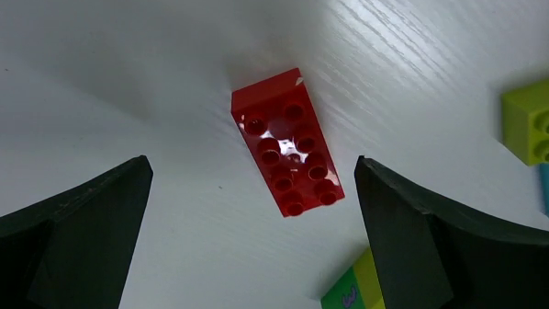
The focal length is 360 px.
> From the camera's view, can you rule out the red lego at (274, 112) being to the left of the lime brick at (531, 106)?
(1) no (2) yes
1
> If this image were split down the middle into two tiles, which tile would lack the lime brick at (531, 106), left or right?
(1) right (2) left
2
